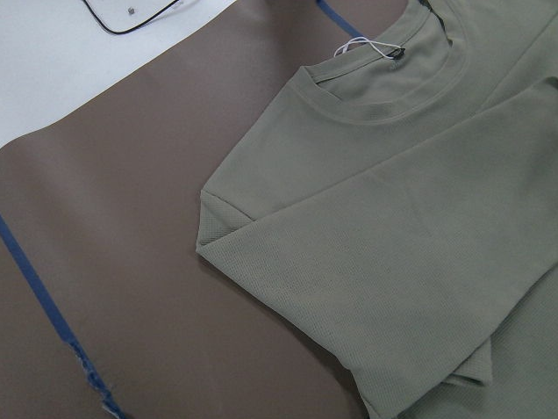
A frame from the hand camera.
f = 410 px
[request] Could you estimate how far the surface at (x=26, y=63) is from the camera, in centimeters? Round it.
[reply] Roughly 58cm.
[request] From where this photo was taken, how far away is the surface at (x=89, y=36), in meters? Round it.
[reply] It's 0.60m away.
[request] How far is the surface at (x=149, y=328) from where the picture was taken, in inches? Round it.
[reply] About 13in from the camera.
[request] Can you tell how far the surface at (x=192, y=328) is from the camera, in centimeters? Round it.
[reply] About 33cm.
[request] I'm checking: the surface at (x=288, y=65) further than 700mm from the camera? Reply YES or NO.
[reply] NO
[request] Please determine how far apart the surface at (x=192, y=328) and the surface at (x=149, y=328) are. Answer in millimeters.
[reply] Approximately 36mm.
